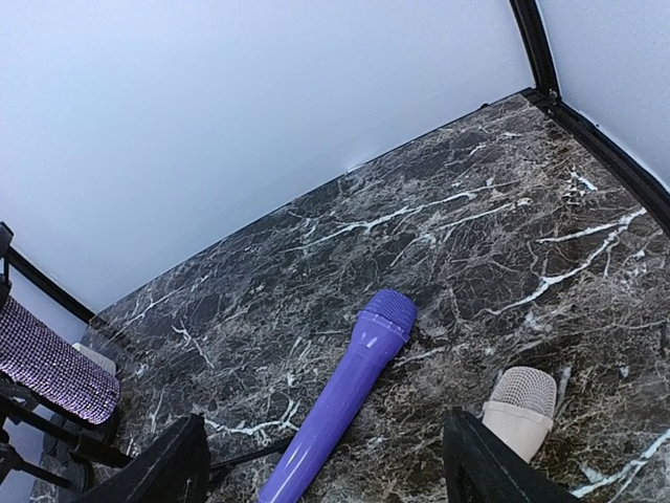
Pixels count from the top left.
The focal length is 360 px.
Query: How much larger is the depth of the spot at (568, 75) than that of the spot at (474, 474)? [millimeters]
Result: About 325 mm.
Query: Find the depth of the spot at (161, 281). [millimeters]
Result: About 692 mm.
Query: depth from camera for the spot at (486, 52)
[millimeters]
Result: About 446 mm.
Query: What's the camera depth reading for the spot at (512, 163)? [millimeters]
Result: About 374 mm.
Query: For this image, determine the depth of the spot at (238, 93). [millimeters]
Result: About 496 mm.
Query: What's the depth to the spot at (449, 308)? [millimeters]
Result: About 307 mm.
